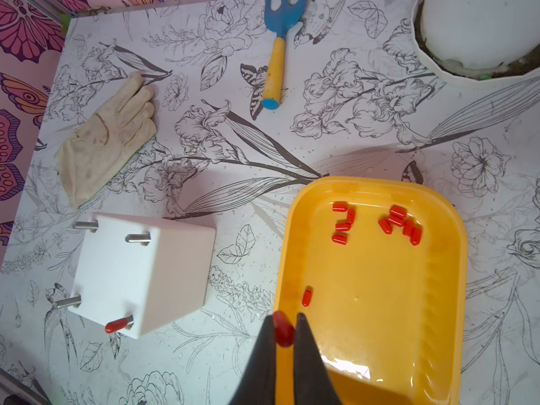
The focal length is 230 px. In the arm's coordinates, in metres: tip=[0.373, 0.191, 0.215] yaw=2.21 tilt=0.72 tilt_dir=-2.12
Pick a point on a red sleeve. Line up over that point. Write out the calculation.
Red sleeve: pixel (282, 334)
Spot straight below the gripper: (333, 275)
Error right in the image ≈ 0.001 m
Error up in the image ≈ 0.000 m
Image right, in the arm's axes = (cos(yaw), sin(yaw)) = (cos(2.21), sin(2.21)) = (-0.597, 0.803)
Image up, in the arm's axes = (-sin(yaw), cos(yaw)) = (-0.803, -0.597)
Move = error right × image right + error up × image up = 0.001 × (-0.597, 0.803) + 0.000 × (-0.803, -0.597) = (-0.001, 0.001) m
Goal = tip + move = (0.373, 0.191) + (-0.001, 0.001) = (0.372, 0.192) m
Distance to move = √((-0.001)² + 0.001²) = 0.001 m
Lined up before the move (within 0.02 m)? 0.001 < 0.02, so yes
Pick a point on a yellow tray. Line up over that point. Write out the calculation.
Yellow tray: pixel (386, 316)
Spot straight below the gripper: (333, 275)
Error right in the image ≈ 0.059 m
Error up in the image ≈ -0.040 m
Image right, in the arm's axes = (cos(yaw), sin(yaw)) = (cos(2.21), sin(2.21)) = (-0.597, 0.803)
Image up, in the arm's axes = (-sin(yaw), cos(yaw)) = (-0.803, -0.597)
Move = error right × image right + error up × image up = 0.059 × (-0.597, 0.803) + (-0.040) × (-0.803, -0.597) = (-0.003, 0.071) m
Goal = tip + move = (0.373, 0.191) + (-0.003, 0.071) = (0.370, 0.262) m
Distance to move = √((-0.003)² + 0.071²) = 0.071 m
Lined up before the move (within 0.02 m)? 0.071 ≥ 0.02, so no
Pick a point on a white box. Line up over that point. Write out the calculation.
White box: pixel (147, 273)
Spot straight below the gripper: (333, 275)
Error right in the image ≈ -0.179 m
Error up in the image ≈ 0.004 m
Image right, in the arm's axes = (cos(yaw), sin(yaw)) = (cos(2.21), sin(2.21)) = (-0.597, 0.803)
Image up, in the arm's axes = (-sin(yaw), cos(yaw)) = (-0.803, -0.597)
Move = error right × image right + error up × image up = -0.179 × (-0.597, 0.803) + 0.004 × (-0.803, -0.597) = (0.104, -0.146) m
Goal = tip + move = (0.373, 0.191) + (0.104, -0.146) = (0.477, 0.045) m
Distance to move = √(0.104² + (-0.146)²) = 0.179 m
Lined up before the move (within 0.02 m)? 0.179 ≥ 0.02, so no
